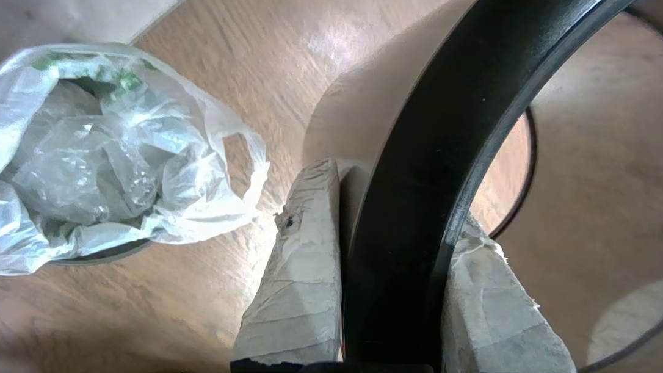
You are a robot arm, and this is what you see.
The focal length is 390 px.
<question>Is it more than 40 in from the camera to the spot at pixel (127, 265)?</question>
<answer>no</answer>
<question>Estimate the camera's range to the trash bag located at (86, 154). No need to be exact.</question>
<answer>38 cm</answer>
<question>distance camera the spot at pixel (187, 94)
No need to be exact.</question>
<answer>41 cm</answer>
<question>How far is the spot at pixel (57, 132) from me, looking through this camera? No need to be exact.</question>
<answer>38 cm</answer>
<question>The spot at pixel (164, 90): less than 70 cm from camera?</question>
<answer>yes</answer>
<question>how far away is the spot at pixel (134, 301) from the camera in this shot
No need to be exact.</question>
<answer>72 cm</answer>
